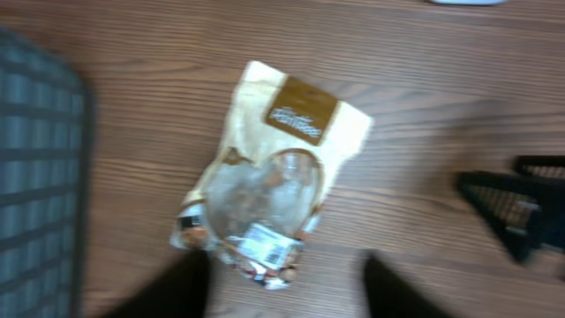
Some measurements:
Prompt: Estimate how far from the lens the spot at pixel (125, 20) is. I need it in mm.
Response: It's about 346 mm away.

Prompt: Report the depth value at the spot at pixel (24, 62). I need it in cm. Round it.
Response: The spot at pixel (24, 62) sits about 23 cm away.

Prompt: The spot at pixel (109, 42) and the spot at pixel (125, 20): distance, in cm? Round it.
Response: The distance is about 3 cm.

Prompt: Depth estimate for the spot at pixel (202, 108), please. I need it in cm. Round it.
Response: The spot at pixel (202, 108) sits about 34 cm away.

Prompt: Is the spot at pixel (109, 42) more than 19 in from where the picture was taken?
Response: No

